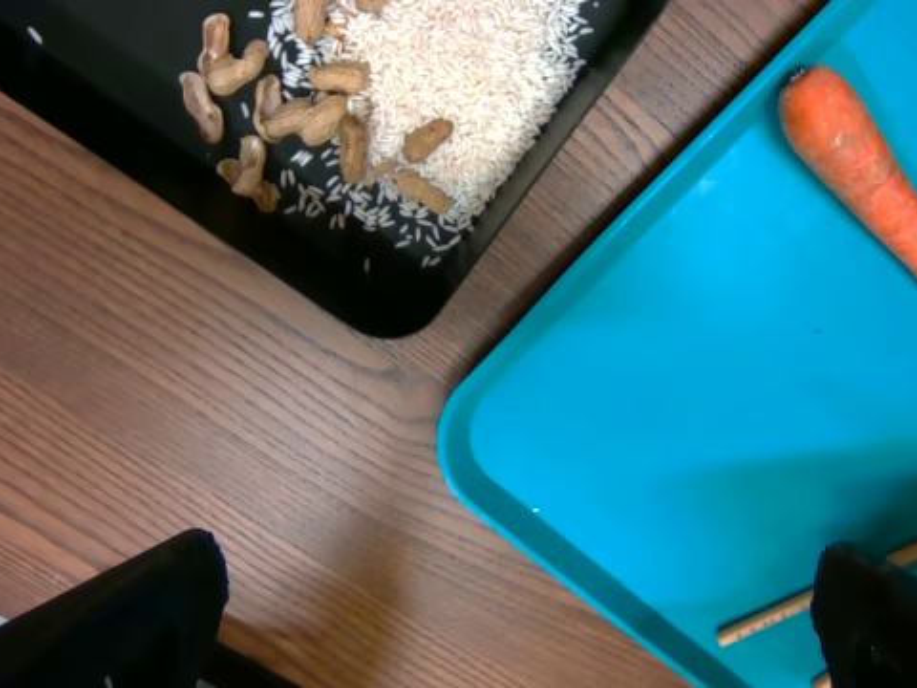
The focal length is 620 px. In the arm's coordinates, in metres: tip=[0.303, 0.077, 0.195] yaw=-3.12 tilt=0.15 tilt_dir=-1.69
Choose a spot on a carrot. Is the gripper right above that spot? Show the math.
Carrot: at (831, 132)
Spot straight below the gripper: (511, 286)
Gap right in the image ≈ 0.123 m
Gap up in the image ≈ 0.068 m
Image right, in the arm's axes = (cos(yaw), sin(yaw)) = (cos(-3.12), sin(-3.12)) = (-1.000, -0.022)
Image up, in the arm's axes = (-sin(yaw), cos(yaw)) = (0.022, -1.000)
Move = gap right · image right + gap up · image up = 0.123 · (-1.000, -0.022) + 0.068 · (0.022, -1.000) = (-0.122, -0.071) m
New position = tip + move = (0.303, 0.077) + (-0.122, -0.071) = (0.181, 0.006) m
Length of the move = √((-0.122)² + (-0.071)²) = 0.141 m
Lined up (within 0.02 m)? 0.141 ≥ 0.02, so no
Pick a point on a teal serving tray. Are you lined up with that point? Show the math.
Teal serving tray: at (738, 408)
Spot straight below the gripper: (511, 286)
Gap right in the image ≈ 0.111 m
Gap up in the image ≈ -0.059 m
Image right, in the arm's axes = (cos(yaw), sin(yaw)) = (cos(-3.12), sin(-3.12)) = (-1.000, -0.022)
Image up, in the arm's axes = (-sin(yaw), cos(yaw)) = (0.022, -1.000)
Move = gap right · image right + gap up · image up = 0.111 · (-1.000, -0.022) + (-0.059) · (0.022, -1.000) = (-0.112, 0.057) m
New position = tip + move = (0.303, 0.077) + (-0.112, 0.057) = (0.191, 0.134) m
Length of the move = √((-0.112)² + 0.057²) = 0.126 m
Lined up (within 0.02 m)? 0.126 ≥ 0.02, so no
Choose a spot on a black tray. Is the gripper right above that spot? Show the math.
Black tray: at (92, 79)
Spot straight below the gripper: (511, 286)
Gap right in the image ≈ -0.174 m
Gap up in the image ≈ 0.088 m
Image right, in the arm's axes = (cos(yaw), sin(yaw)) = (cos(-3.12), sin(-3.12)) = (-1.000, -0.022)
Image up, in the arm's axes = (-sin(yaw), cos(yaw)) = (0.022, -1.000)
Move = gap right · image right + gap up · image up = -0.174 · (-1.000, -0.022) + 0.088 · (0.022, -1.000) = (0.176, -0.084) m
New position = tip + move = (0.303, 0.077) + (0.176, -0.084) = (0.479, -0.007) m
Length of the move = √(0.176² + (-0.084)²) = 0.195 m
Lined up (within 0.02 m)? 0.195 ≥ 0.02, so no
